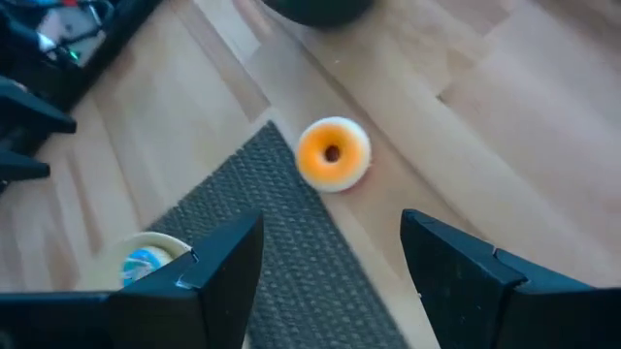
Right now, the orange donut @ (333, 153) is 101 mm from the gripper tips.
